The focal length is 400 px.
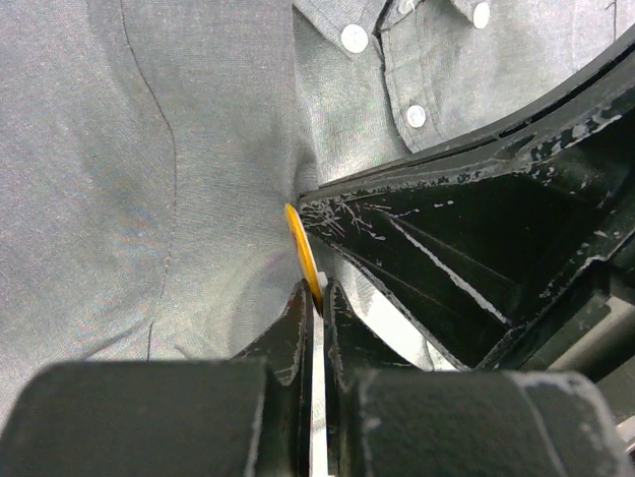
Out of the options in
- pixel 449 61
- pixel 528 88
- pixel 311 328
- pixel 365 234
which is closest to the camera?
pixel 311 328

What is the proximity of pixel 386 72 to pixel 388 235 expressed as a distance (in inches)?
4.48

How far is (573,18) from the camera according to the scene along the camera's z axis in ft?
0.828

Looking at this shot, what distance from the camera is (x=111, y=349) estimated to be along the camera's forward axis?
0.171 metres

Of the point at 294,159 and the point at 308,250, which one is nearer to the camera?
the point at 308,250

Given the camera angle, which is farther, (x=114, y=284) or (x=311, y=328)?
(x=114, y=284)

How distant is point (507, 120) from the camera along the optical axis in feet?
0.356

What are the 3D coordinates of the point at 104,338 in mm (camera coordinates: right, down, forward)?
(-90, 42, 169)

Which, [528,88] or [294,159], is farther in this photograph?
[528,88]

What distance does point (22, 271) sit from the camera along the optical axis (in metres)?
0.151

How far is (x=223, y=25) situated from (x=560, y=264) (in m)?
0.145

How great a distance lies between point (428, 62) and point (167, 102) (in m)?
0.135

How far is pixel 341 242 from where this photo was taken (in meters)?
0.137

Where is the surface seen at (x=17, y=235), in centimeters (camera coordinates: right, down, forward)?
(-11.1, -0.1, 14.8)

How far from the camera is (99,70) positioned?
148mm

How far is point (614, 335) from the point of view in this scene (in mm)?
85

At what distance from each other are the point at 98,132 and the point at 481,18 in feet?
0.648

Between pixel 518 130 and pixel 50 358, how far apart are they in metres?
0.187

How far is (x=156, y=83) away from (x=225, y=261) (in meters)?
0.079

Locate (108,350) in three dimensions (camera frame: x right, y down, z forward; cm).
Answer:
(-8.9, 4.8, 17.1)

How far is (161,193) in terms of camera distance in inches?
6.57

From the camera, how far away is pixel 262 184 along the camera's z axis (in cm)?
18.1

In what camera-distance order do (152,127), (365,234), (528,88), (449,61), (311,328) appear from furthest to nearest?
(528,88), (449,61), (152,127), (365,234), (311,328)
